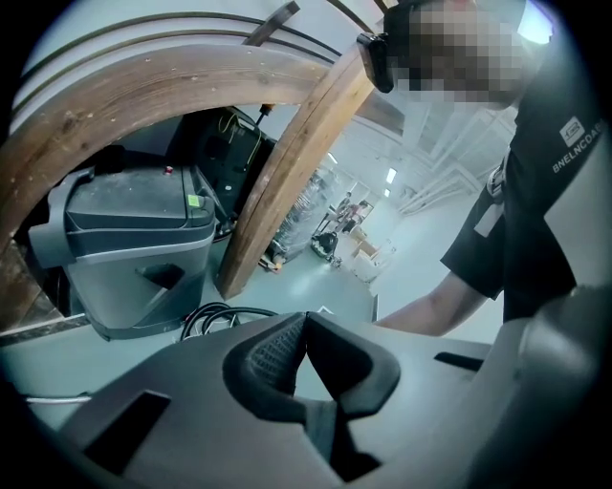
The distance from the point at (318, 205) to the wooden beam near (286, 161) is 0.7 meters.
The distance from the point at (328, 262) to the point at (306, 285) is 1.0 meters.
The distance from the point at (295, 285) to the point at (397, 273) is 2.0 meters.
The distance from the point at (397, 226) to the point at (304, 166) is 4.9 meters.
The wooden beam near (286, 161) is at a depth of 0.5 meters.
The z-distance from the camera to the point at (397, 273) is 2.3 meters.
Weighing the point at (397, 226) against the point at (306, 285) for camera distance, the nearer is the point at (306, 285).
